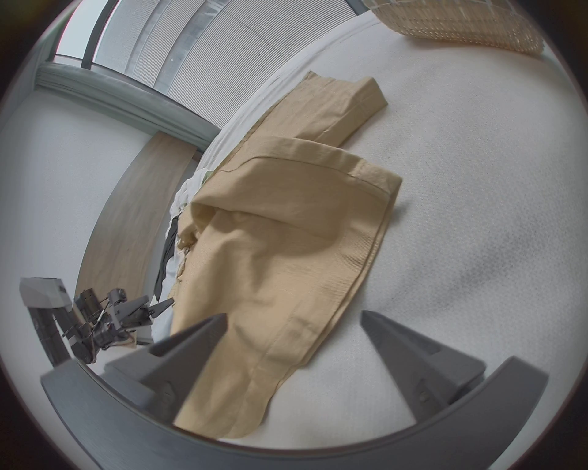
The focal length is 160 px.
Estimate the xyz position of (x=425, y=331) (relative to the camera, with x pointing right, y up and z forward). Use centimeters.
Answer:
(5.5, -4.0, 4.7)

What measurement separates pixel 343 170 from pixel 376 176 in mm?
17

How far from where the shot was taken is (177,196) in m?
0.51

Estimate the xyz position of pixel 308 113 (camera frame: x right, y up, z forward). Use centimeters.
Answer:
(1.9, 14.7, 16.2)

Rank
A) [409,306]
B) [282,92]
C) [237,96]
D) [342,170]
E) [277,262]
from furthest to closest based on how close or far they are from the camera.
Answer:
1. [237,96]
2. [282,92]
3. [277,262]
4. [342,170]
5. [409,306]

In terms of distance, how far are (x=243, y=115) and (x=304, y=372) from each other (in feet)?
2.28

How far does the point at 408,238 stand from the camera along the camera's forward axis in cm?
6.4

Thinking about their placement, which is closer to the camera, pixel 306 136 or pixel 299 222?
pixel 299 222

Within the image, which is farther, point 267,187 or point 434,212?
point 267,187

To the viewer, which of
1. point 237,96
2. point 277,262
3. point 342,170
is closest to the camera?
point 342,170

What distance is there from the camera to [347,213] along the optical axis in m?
0.08

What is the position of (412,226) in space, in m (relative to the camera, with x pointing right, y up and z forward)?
(0.056, 0.004, 0.064)

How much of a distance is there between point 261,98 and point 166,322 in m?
0.71

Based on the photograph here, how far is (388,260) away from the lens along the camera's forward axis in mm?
68

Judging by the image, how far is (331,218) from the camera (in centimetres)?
8.8

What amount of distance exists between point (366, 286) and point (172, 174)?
1.34 meters

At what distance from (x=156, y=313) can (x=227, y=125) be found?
106.6cm

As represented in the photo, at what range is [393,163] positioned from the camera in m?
0.08

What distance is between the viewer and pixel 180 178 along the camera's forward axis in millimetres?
1006

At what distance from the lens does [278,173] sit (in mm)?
85

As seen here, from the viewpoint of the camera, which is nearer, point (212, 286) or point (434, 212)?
point (434, 212)

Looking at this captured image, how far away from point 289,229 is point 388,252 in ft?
0.19

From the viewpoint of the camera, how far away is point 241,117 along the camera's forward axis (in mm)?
493
